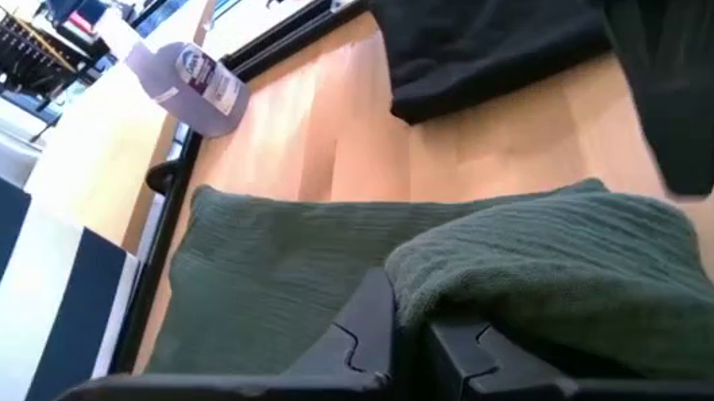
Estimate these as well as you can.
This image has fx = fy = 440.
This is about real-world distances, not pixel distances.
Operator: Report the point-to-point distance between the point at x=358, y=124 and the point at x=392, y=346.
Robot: 43.1 cm.
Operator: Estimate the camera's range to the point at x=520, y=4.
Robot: 39.4 cm.
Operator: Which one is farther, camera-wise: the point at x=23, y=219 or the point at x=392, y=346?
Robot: The point at x=23, y=219.
